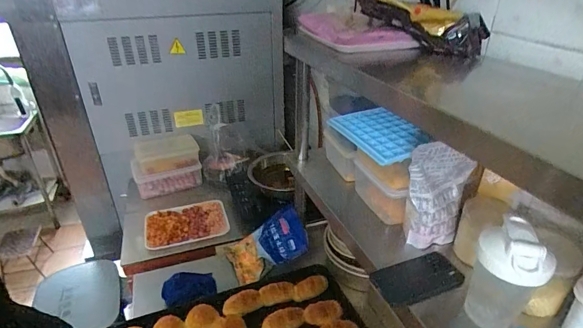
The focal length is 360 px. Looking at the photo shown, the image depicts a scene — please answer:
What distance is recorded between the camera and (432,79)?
28.52 inches

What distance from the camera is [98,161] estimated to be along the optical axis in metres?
1.404

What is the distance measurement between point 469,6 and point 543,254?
1.726 ft

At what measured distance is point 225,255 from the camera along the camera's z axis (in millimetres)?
1096

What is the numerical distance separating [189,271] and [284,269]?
0.282m

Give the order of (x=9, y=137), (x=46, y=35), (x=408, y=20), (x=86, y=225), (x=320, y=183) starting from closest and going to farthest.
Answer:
(x=408, y=20) < (x=320, y=183) < (x=46, y=35) < (x=86, y=225) < (x=9, y=137)

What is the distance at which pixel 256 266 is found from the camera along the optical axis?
1.011 metres

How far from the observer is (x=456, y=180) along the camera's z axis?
0.686 m

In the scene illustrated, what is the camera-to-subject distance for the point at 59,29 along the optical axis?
115.3cm

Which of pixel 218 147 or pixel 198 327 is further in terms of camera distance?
pixel 218 147

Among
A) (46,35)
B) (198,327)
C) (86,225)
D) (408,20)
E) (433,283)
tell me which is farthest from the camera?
(86,225)

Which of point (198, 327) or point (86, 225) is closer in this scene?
point (198, 327)

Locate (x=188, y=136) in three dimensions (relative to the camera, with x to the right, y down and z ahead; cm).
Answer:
(-41.4, -11.0, 144.0)

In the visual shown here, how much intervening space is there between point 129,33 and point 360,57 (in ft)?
3.233

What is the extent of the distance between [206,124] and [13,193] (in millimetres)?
1730

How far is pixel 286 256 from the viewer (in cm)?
101.6

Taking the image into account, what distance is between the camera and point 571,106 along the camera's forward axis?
597 millimetres

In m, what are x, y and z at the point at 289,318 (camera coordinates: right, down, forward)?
(-0.004, 0.374, 0.869)

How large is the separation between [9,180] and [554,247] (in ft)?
9.213

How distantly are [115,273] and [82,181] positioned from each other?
0.391 metres

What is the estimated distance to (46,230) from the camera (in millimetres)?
2333

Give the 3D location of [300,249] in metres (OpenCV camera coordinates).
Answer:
(0.025, 0.241, 1.005)

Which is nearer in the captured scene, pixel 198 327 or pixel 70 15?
pixel 198 327
